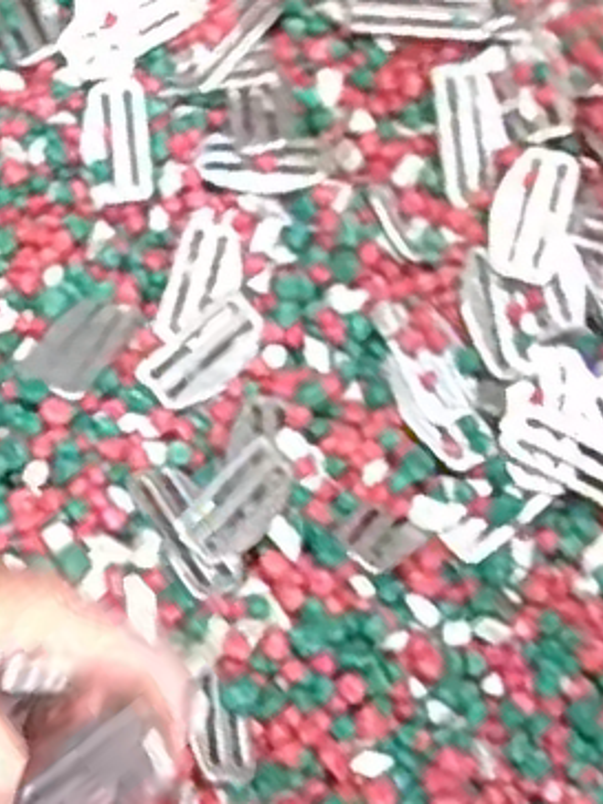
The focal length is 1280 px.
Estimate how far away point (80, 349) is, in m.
0.520
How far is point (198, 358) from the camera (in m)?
0.523
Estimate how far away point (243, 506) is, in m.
0.484
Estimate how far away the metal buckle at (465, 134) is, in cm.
53.6
